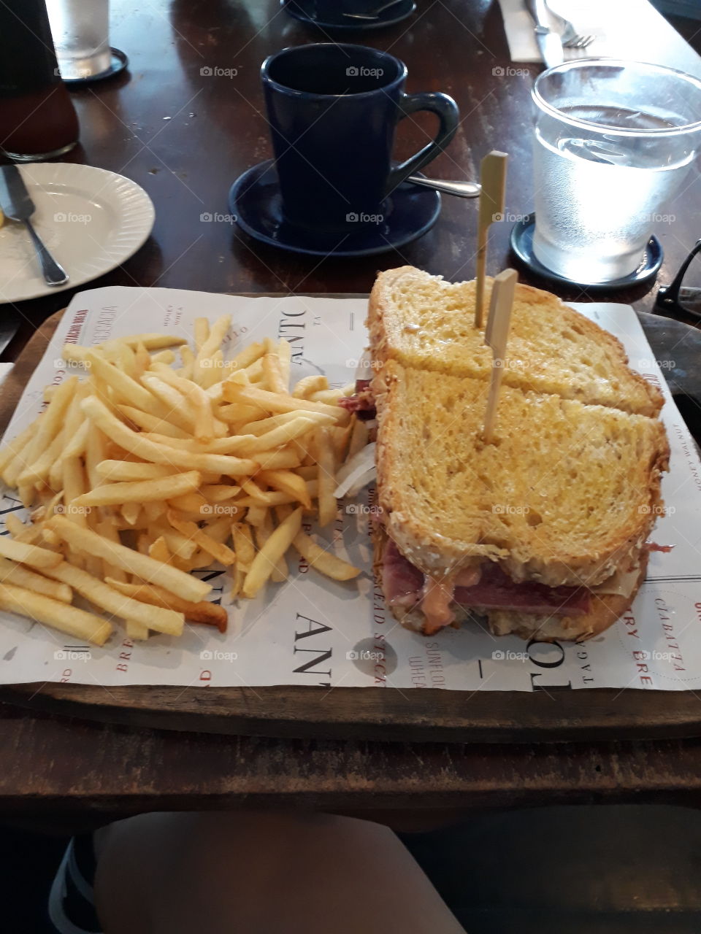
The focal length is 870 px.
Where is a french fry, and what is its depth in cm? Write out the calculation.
Location: (163, 450)
Endpoints: (84, 409), (249, 473)
Size in the image = sqrt((249 - 84)^2 + (473 - 409)^2) = 177 px
Physical size ≈ 6.9 cm
Depth = focal length * physical size / size in the image = 870 * 6.9 / 177 = 33.9 cm
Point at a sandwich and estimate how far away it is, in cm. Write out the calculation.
Location: (518, 486)
Endpoints: (439, 279), (568, 637)
Size in the image = sqrt((568 - 439)^2 + (637 - 279)^2) = 381 px
Physical size ≈ 15.5 cm
Depth = focal length * physical size / size in the image = 870 * 15.5 / 381 = 35.4 cm
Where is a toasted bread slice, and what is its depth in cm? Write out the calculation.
Location: (533, 342)
Endpoints: (370, 303), (659, 392)
Size in the image = sqrt((659 - 370)^2 + (392 - 303)^2) = 302 px
Physical size ≈ 13.9 cm
Depth = focal length * physical size / size in the image = 870 * 13.9 / 302 = 40.0 cm
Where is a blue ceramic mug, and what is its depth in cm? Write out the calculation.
Location: (343, 130)
Endpoints: (339, 232), (345, 45)
Size in the image = sqrt((345 - 339)^2 + (232 - 45)^2) = 187 px
Physical size ≈ 10.0 cm
Depth = focal length * physical size / size in the image = 870 * 10.0 / 187 = 46.5 cm
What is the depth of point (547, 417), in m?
0.37
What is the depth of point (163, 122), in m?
0.63
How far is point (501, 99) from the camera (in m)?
0.66
